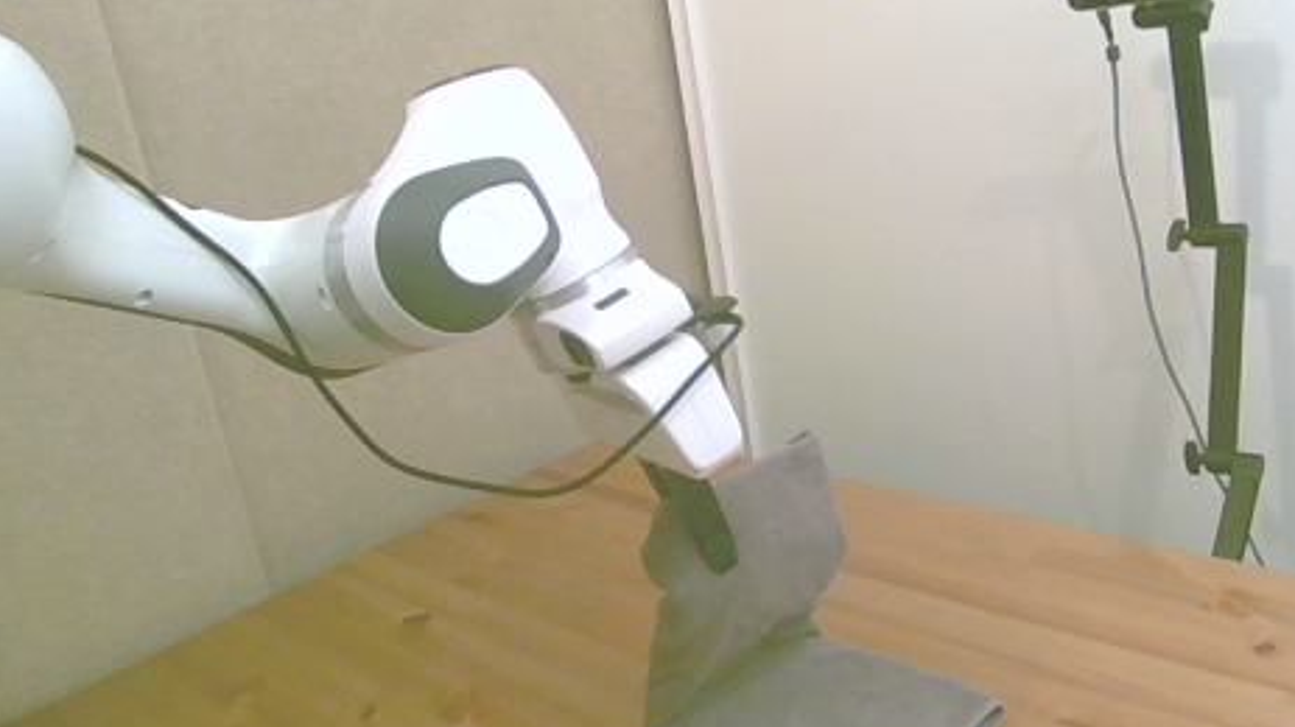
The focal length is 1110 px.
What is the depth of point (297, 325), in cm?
60.8
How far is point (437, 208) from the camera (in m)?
0.556
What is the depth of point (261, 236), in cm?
61.6
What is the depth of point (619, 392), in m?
0.674
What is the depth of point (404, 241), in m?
0.549
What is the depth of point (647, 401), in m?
0.611
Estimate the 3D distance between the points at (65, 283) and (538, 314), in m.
0.232
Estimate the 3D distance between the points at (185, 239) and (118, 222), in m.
0.036
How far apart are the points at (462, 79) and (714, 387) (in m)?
0.220
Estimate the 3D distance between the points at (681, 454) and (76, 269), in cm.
30.8
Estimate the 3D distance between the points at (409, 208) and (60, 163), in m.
0.150
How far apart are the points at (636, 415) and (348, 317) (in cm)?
17.2
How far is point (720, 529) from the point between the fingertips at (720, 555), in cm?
2.3
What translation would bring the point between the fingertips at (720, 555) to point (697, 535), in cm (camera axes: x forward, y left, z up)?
-2.2, 1.3, 1.8
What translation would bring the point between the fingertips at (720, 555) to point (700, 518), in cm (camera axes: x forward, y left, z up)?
-2.4, 1.1, 2.9
